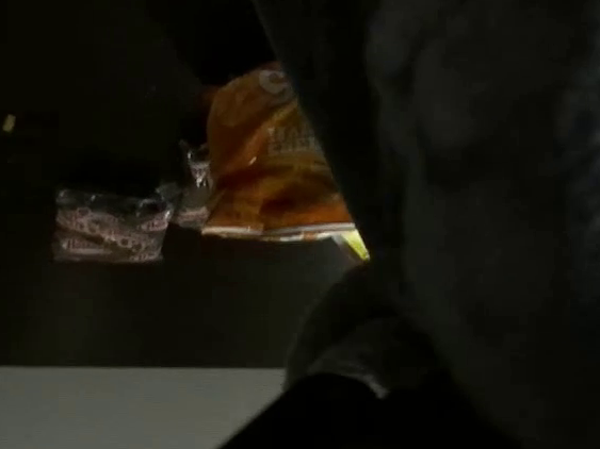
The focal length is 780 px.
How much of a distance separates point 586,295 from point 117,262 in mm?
600

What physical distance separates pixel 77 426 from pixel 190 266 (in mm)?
526

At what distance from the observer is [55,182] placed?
0.57 metres

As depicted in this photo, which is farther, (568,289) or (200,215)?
(200,215)

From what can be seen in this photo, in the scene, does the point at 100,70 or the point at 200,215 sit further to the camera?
the point at 200,215

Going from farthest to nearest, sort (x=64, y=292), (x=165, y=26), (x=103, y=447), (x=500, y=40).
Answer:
(x=103, y=447) > (x=64, y=292) > (x=165, y=26) > (x=500, y=40)

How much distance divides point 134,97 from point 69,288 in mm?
223

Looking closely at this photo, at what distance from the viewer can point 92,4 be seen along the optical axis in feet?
1.53

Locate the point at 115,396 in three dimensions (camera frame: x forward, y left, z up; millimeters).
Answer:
(1118, 257, -243)

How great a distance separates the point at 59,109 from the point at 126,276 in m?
0.19

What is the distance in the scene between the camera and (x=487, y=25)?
0.08m

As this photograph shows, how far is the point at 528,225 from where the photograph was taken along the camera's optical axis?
0.276 ft

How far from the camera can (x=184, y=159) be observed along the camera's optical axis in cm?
56.2

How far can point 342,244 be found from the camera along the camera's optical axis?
666 millimetres

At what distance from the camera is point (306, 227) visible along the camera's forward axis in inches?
18.34

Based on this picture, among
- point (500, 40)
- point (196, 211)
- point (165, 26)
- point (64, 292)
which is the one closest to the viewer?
point (500, 40)

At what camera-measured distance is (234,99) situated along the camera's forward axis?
1.668ft

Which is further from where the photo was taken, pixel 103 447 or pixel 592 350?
pixel 103 447

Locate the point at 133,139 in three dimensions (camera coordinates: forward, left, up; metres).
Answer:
(0.549, 0.112, 0.057)

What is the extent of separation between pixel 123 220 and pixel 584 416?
49.9 cm

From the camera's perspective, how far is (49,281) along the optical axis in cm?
66.4

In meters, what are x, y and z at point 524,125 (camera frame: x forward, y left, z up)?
(0.080, -0.023, 0.010)

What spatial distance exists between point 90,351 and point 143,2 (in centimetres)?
39.9
